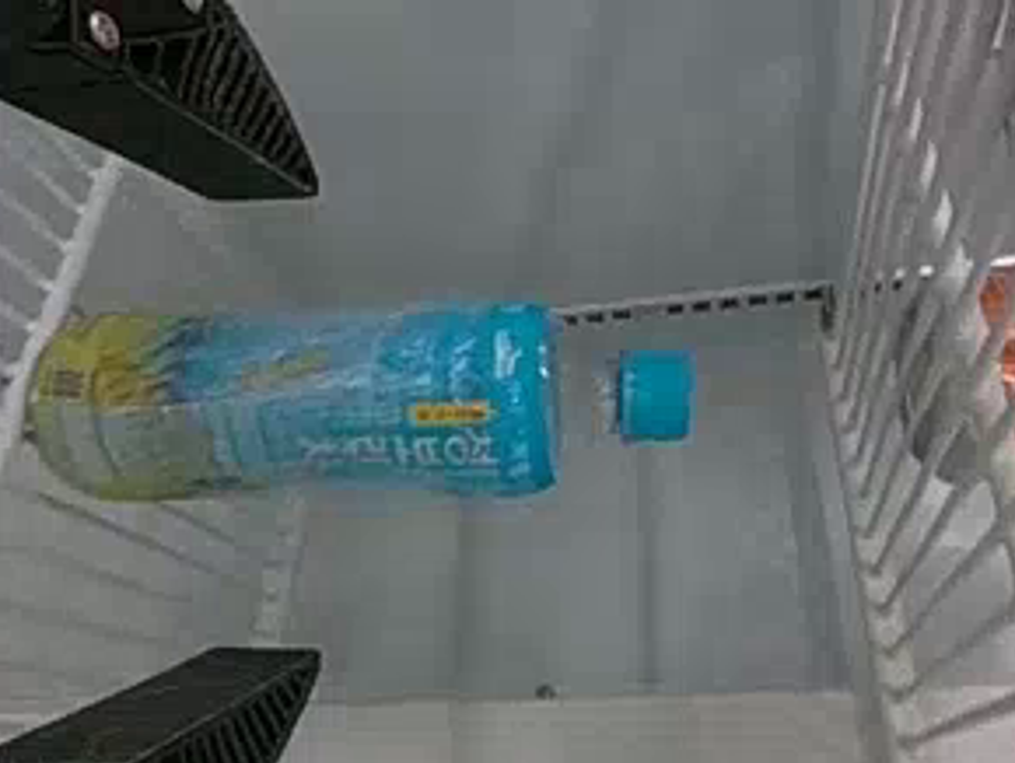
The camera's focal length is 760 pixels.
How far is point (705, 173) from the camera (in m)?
0.32
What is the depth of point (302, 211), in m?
0.34
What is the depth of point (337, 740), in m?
0.35
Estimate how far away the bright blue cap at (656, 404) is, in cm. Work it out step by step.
Physical size ≈ 2.8 cm
Opposite edges: (656, 351), (656, 439)
Size in pixels = 439 - 351 = 88 px
Depth = focal length × physical size / size in pixels = 760 × 2.8 / 88 = 24.2 cm
